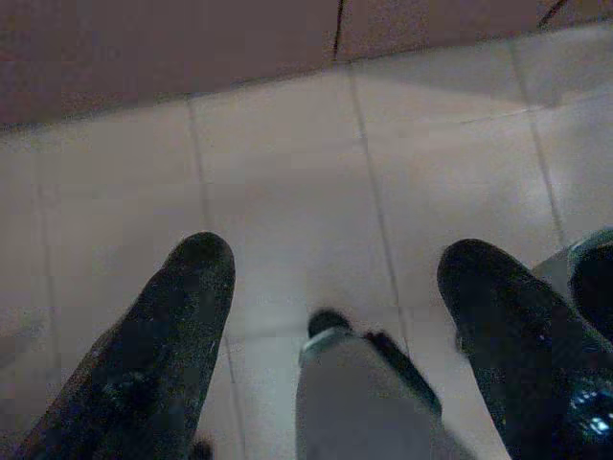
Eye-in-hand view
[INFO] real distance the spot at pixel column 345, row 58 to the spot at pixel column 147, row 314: 25 inches.
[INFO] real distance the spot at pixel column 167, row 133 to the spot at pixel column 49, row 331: 15 inches.
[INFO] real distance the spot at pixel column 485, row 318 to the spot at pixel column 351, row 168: 22 inches.
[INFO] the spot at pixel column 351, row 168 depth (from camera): 25 inches.
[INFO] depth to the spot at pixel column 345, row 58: 25 inches.
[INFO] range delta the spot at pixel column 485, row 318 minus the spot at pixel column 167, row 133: -22 inches.
